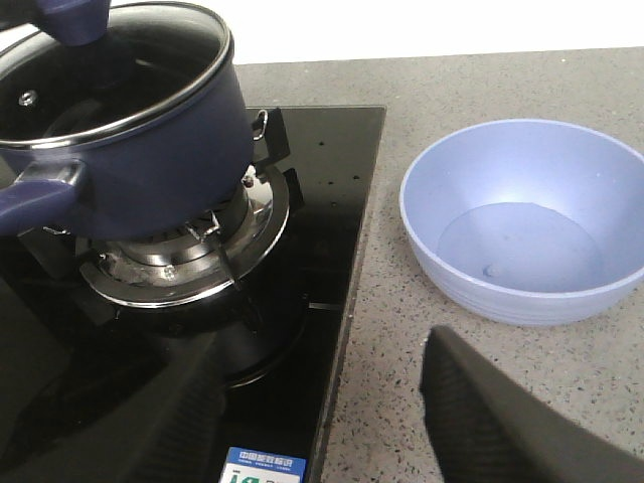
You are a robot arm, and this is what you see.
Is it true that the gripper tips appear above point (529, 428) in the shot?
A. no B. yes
B

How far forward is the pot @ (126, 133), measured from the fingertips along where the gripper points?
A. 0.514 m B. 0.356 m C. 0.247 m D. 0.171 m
D

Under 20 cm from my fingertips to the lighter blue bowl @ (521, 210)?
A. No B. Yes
A

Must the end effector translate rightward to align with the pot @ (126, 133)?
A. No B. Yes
A

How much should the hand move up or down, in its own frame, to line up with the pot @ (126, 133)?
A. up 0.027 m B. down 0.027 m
A

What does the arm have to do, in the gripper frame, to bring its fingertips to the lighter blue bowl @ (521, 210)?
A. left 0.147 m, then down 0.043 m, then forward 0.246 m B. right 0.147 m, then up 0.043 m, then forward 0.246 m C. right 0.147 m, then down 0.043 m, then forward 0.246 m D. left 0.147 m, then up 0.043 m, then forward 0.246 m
C

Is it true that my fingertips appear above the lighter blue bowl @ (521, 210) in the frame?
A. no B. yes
A

